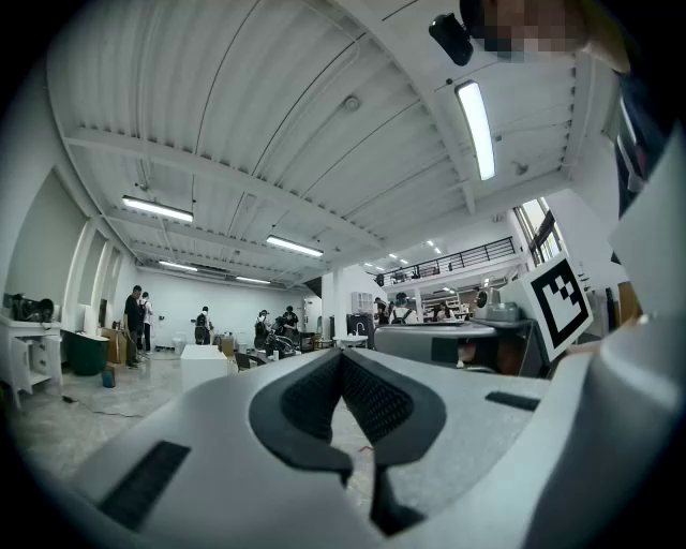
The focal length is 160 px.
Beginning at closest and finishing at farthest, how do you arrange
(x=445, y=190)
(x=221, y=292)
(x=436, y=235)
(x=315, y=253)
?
(x=445, y=190) < (x=436, y=235) < (x=315, y=253) < (x=221, y=292)

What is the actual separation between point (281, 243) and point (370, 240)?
1762 mm

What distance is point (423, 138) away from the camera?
1329 mm

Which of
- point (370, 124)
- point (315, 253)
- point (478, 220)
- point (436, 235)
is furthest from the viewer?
point (315, 253)

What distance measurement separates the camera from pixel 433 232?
279.0cm

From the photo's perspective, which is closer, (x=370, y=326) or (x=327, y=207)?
(x=327, y=207)

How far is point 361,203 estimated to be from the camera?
2410mm

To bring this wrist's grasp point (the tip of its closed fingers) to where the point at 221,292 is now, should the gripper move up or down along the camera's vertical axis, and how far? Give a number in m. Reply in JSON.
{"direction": "down", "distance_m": 0.658}

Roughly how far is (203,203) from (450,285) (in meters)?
8.09

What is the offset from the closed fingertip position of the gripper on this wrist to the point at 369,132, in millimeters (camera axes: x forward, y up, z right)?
(1206, 1440, 281)

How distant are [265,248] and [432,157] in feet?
12.08

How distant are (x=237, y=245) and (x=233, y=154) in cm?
222.6

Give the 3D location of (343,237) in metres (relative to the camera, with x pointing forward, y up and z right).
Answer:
(3.425, 0.709, 0.065)

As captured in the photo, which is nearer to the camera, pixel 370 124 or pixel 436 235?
pixel 370 124

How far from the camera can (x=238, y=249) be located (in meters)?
3.21

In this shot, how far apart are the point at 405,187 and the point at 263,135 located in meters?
1.89

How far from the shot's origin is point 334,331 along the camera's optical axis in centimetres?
437.5

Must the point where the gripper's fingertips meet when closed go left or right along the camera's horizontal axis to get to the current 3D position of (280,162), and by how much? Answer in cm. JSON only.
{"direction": "left", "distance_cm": 70.4}

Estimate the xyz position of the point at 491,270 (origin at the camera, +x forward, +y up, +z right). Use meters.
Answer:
(5.497, -0.016, 6.541)

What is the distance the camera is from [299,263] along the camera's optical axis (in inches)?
173.96

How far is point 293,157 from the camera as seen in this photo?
1.55 m

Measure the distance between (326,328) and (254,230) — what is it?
10.757 feet

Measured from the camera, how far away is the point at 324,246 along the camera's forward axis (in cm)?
380.3

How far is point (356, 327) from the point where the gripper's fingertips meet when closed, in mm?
4086

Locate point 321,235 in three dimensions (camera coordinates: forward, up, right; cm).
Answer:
(328.6, 72.8, -40.3)

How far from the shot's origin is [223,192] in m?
1.88

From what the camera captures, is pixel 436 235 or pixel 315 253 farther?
pixel 315 253
